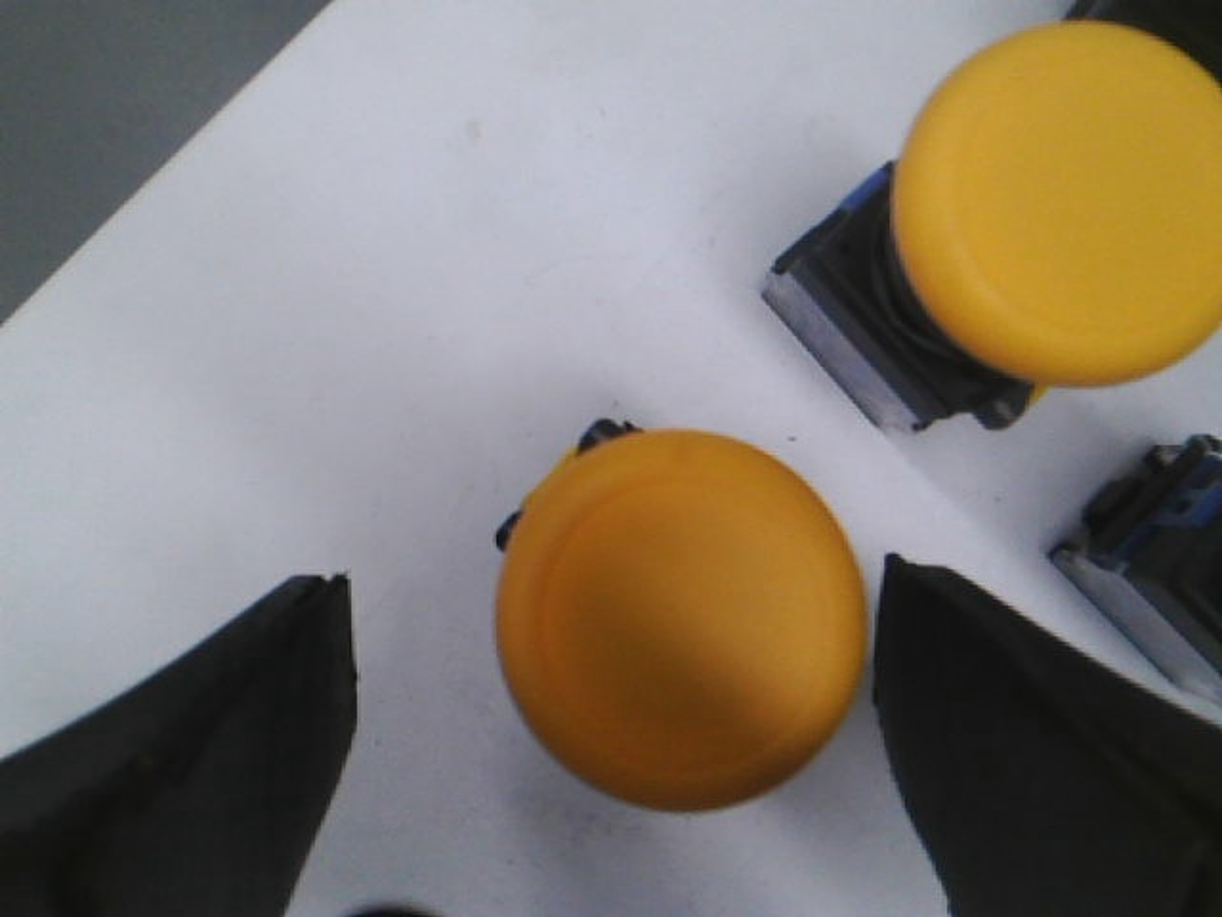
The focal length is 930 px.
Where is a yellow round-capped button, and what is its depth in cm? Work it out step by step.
Pixel: (680, 602)
Endpoints: (682, 432), (682, 809)
Span in the image = 809 - 432 = 377 px
Physical span ≈ 3.8 cm
Distance = focal length × physical span / span in the image = 930 × 3.8 / 377 = 9.4 cm
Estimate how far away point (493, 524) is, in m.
0.17
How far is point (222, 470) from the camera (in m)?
0.17
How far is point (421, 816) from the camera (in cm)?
16.6
